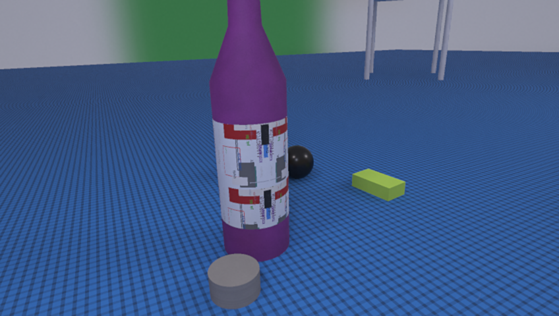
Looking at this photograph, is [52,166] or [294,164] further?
[52,166]

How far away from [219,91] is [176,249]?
193 millimetres

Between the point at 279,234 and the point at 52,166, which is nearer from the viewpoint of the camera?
the point at 279,234

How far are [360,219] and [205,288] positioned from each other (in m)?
0.215

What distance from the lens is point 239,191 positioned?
33.7 centimetres

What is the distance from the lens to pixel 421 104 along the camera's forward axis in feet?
3.835

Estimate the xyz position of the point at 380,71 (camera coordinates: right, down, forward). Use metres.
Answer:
(0.689, -0.590, 2.313)

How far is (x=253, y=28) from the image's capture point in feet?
1.006

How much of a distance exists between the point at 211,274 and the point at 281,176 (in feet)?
0.377

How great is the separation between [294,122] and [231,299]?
0.706 meters

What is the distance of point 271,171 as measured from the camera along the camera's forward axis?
0.335 meters

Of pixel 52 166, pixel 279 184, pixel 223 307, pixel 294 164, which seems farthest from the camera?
pixel 52 166

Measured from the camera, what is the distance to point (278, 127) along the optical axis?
32.7 cm

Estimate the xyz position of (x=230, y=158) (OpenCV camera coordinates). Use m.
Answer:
(-0.047, 0.001, 0.328)

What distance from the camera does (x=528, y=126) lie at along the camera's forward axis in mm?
861

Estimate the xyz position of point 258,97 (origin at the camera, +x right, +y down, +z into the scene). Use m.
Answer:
(-0.019, -0.054, 0.306)

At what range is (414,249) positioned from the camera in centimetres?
37.7

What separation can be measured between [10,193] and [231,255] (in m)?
0.441

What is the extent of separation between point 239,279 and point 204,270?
0.222 feet

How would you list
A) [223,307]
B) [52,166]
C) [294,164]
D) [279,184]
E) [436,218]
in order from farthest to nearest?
[52,166], [294,164], [436,218], [279,184], [223,307]

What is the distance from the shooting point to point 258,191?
335 mm

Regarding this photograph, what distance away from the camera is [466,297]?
0.305m

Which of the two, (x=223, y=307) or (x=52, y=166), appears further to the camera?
(x=52, y=166)
